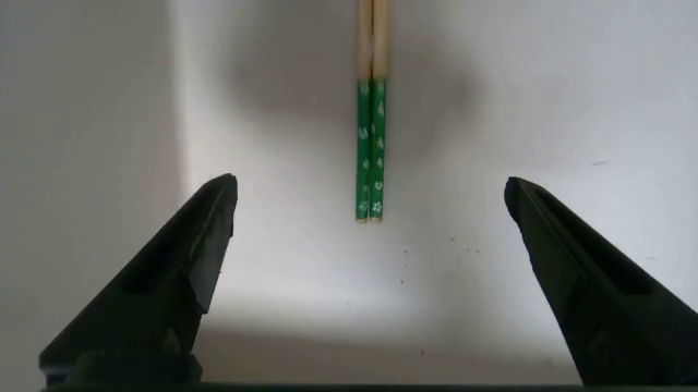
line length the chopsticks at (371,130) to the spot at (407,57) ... 0.041 metres
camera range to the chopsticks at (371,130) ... 0.189 metres
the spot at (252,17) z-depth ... 0.180 metres
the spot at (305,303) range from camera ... 0.223 metres
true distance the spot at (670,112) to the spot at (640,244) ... 0.068 metres
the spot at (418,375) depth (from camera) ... 0.227 metres
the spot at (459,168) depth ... 0.190 metres
